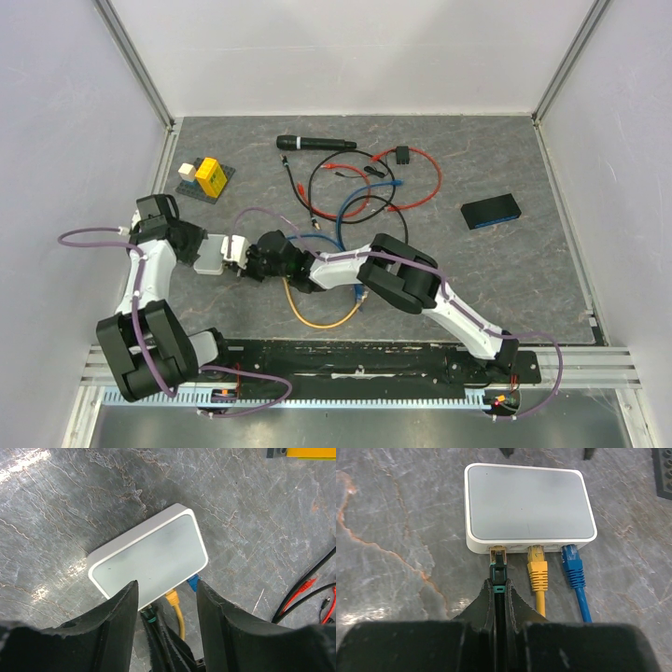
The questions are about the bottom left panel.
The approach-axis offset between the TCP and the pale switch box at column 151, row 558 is 3 centimeters.
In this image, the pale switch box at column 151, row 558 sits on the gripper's left.
